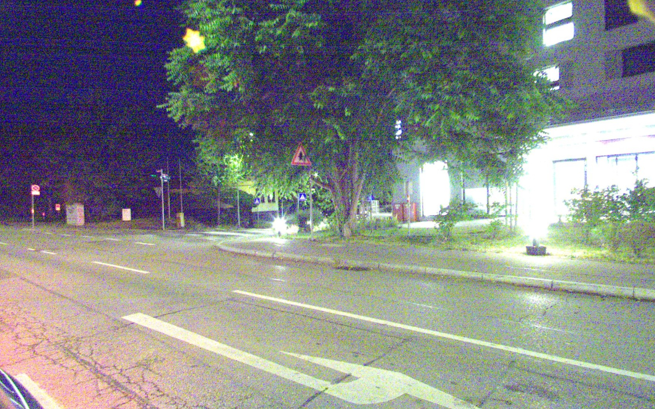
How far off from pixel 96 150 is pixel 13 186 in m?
14.5

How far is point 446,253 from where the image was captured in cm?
917

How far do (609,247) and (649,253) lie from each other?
130 centimetres

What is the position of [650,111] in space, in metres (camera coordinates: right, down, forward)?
(11.84, -3.31, 14.18)

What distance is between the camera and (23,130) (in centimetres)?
3697

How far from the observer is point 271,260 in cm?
1007

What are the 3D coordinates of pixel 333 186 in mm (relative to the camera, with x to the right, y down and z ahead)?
(220, -655, 13845)

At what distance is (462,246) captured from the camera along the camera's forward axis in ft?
32.5

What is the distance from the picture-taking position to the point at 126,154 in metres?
31.2

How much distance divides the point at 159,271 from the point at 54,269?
2.75 metres

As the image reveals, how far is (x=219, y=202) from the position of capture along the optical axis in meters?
31.7

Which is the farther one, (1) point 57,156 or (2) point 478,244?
(1) point 57,156

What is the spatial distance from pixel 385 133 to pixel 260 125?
13.7ft

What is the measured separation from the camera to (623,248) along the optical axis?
884 centimetres

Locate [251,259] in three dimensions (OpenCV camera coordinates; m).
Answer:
(-2.09, 1.47, 10.26)

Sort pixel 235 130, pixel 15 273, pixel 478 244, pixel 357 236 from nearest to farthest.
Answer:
pixel 15 273 < pixel 478 244 < pixel 235 130 < pixel 357 236

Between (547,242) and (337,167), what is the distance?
674cm

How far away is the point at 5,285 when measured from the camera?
7186 millimetres

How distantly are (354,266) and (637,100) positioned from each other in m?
16.1

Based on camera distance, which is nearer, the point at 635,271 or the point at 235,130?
the point at 635,271

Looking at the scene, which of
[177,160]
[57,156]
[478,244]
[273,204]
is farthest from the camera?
[273,204]

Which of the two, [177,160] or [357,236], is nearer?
[357,236]

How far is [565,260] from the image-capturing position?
787 cm
